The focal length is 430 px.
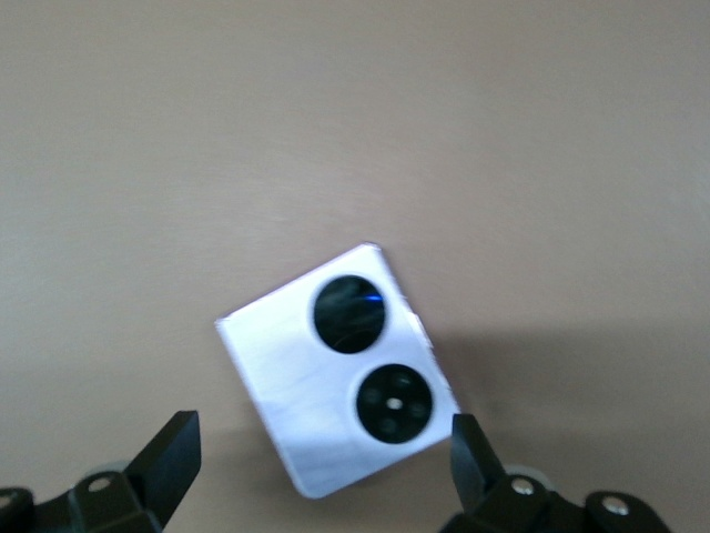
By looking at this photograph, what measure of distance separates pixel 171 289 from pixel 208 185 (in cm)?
5.1

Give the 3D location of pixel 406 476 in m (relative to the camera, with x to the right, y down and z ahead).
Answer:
(0.021, 0.091, 0.187)

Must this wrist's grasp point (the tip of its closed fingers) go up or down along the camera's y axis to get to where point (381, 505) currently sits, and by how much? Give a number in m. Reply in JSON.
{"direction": "down", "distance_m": 0.044}

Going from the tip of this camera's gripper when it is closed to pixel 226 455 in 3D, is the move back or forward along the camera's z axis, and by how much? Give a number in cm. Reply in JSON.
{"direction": "forward", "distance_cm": 2.9}

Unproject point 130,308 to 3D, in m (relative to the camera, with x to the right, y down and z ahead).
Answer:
(-0.106, 0.019, 0.199)

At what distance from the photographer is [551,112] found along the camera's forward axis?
0.189 m

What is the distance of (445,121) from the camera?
0.192 metres

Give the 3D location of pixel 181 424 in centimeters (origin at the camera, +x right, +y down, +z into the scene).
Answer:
(-5.6, 5.0, 13.6)

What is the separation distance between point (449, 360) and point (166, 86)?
18.3 centimetres

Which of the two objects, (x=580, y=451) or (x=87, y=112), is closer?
(x=580, y=451)

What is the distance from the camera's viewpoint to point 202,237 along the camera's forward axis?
198 mm

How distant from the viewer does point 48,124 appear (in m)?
0.207

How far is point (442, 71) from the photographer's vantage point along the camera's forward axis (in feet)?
0.635

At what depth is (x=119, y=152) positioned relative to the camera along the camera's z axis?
0.666ft

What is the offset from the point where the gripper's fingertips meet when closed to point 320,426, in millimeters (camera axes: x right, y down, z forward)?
(-5, 6, 15)

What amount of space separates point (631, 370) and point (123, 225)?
23.7 cm

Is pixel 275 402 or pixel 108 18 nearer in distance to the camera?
pixel 275 402

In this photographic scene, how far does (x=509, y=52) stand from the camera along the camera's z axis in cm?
19.2

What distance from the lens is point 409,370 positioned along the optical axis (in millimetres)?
176

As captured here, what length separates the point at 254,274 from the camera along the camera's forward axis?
0.195m

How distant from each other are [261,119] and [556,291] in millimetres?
153

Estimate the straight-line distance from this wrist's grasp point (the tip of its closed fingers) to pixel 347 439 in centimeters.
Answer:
1.9

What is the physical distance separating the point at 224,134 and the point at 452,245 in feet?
0.382

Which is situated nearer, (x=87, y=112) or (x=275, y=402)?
(x=275, y=402)

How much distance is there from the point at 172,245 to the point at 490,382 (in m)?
0.156
